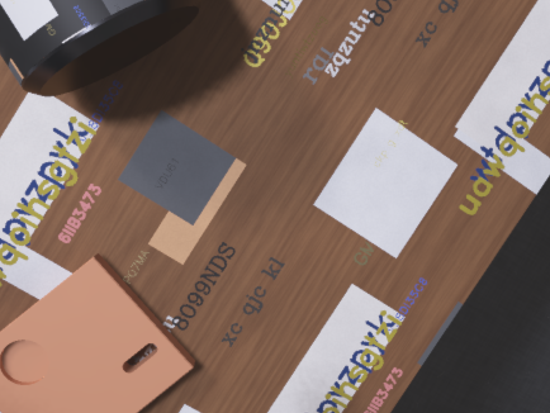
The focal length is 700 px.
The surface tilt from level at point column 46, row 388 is 1°.
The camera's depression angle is 84°.
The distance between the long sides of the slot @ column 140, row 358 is 6mm.
